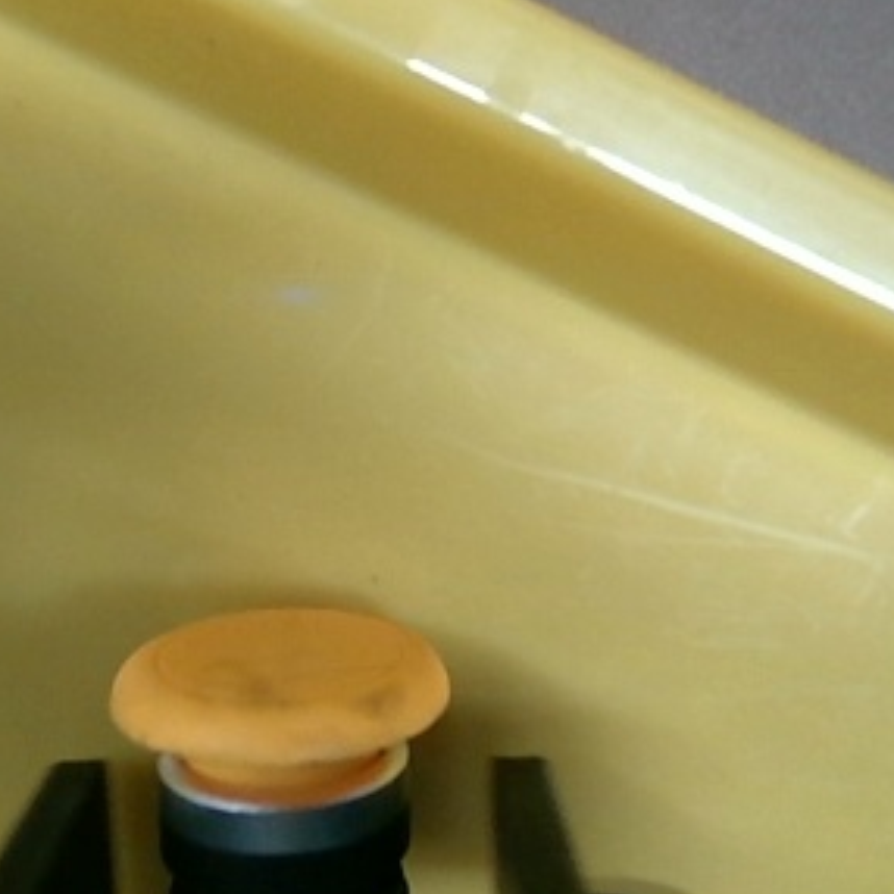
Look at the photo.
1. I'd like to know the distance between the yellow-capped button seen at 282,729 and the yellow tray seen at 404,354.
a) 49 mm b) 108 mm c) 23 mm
a
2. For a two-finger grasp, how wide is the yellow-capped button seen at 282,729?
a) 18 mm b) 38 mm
b
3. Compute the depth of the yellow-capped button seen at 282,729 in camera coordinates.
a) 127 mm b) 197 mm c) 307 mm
a
